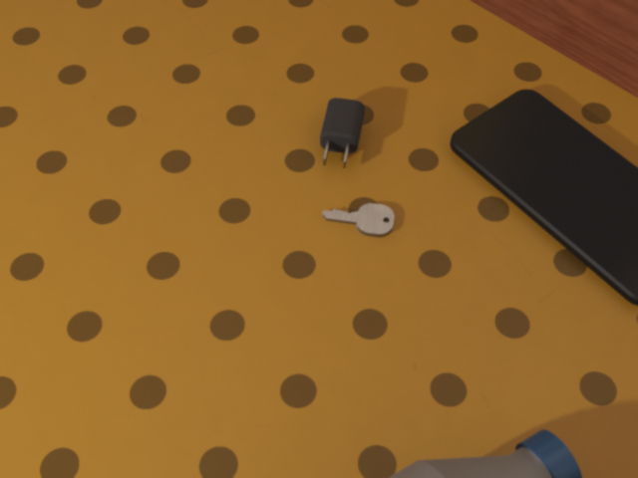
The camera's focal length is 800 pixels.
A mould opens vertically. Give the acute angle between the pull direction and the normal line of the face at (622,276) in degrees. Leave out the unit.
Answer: 1
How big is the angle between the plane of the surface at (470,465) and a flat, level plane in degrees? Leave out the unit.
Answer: 45
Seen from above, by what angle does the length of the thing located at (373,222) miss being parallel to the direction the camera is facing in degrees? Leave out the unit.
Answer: 81
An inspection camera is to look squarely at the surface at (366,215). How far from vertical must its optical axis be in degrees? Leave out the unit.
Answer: 0
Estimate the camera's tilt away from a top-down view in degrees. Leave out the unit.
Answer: 35
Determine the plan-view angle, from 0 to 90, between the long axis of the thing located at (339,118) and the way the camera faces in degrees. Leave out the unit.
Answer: 10
